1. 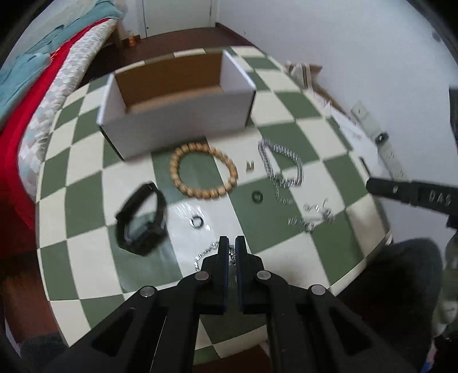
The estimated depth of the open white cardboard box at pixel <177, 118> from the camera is seventeen centimetres.
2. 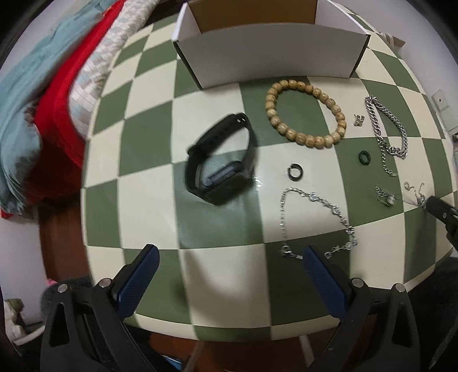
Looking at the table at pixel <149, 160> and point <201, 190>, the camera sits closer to point <201, 190>.
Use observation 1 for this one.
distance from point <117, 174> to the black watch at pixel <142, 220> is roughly seven centimetres
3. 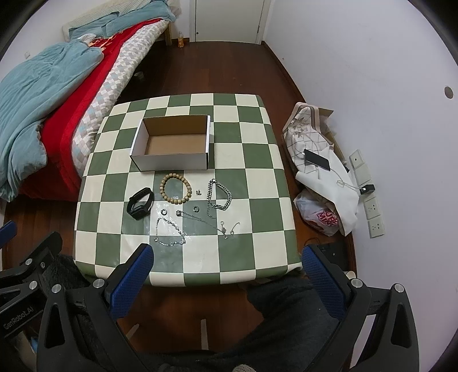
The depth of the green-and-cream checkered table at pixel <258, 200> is forty centimetres.
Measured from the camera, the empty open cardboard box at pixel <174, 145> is forty-three centimetres away.
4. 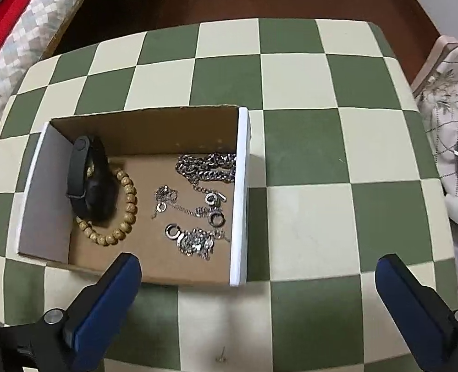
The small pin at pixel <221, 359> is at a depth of nineteen centimetres.
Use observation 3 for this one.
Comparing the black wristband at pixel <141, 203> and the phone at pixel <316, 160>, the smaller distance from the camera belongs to the black wristband.
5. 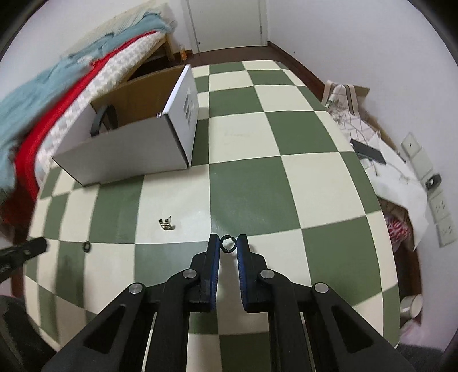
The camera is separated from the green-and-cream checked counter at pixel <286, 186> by sixteen centimetres.
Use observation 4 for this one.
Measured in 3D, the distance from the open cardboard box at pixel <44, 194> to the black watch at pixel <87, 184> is four centimetres.
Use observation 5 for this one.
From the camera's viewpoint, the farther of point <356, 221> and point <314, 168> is point <314, 168>.
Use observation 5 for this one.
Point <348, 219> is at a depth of thirteen centimetres.
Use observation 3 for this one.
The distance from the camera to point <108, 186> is thirty-eight centimetres.
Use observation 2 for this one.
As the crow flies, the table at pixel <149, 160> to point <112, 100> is fifteen centimetres.
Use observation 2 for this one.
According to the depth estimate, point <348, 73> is twelve centimetres from the camera.
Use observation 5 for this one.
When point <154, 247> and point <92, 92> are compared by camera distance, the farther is point <92, 92>.
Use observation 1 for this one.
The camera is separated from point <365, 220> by twenty-one centimetres.
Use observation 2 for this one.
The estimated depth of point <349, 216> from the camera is twelve centimetres.
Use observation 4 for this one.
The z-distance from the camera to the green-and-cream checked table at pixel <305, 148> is twenty-five centimetres.
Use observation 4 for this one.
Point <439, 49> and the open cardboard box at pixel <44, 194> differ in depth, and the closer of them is the open cardboard box at pixel <44, 194>.
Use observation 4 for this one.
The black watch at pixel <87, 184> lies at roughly twenty-one centimetres from the camera.
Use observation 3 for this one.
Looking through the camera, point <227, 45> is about one hundred fifty-six centimetres away.
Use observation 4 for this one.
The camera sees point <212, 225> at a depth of twenty-three centimetres.
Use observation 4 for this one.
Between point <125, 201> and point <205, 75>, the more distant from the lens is point <205, 75>.
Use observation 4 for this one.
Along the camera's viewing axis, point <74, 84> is thirty-one centimetres out.
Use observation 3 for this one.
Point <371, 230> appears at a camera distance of sixty-one centimetres.
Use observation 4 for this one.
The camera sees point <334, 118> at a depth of twenty-five centimetres.
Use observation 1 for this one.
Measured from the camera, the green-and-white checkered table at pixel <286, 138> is twenty-four centimetres away.
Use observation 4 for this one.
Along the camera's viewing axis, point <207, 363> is nineteen centimetres out.
